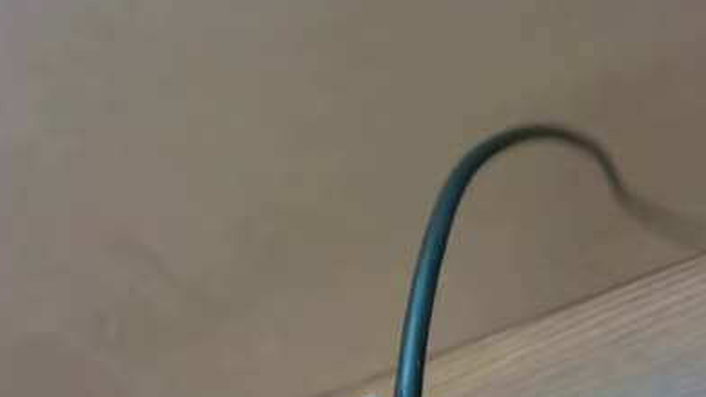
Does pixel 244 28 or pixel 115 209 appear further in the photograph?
pixel 115 209

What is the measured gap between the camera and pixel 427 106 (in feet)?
1.358

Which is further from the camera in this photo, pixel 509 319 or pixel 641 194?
pixel 509 319

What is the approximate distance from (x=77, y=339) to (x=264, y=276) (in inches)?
7.78

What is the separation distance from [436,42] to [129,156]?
22.9cm

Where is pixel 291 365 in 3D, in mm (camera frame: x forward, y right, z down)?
(622, -63, 176)

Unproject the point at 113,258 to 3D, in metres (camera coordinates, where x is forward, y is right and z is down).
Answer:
(0.505, -0.195, 0.050)

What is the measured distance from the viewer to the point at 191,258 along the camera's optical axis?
0.508m

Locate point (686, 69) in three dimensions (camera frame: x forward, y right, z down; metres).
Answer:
(0.398, 0.238, -0.092)

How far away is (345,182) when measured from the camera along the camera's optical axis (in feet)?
1.504

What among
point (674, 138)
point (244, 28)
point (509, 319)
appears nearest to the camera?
point (244, 28)

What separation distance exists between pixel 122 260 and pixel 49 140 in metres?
0.123

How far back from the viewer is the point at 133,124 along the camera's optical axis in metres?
0.417

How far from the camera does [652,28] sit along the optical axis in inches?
14.85

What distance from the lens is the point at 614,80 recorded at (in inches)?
15.89

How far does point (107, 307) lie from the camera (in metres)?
0.546

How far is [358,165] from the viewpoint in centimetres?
44.9

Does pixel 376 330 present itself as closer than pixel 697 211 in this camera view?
No

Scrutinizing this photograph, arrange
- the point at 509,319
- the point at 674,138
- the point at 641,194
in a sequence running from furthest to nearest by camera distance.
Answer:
the point at 509,319 → the point at 641,194 → the point at 674,138

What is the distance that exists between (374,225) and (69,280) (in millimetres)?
262

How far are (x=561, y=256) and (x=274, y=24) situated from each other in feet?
1.079

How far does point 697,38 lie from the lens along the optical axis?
38.3cm

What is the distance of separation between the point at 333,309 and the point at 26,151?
282 millimetres
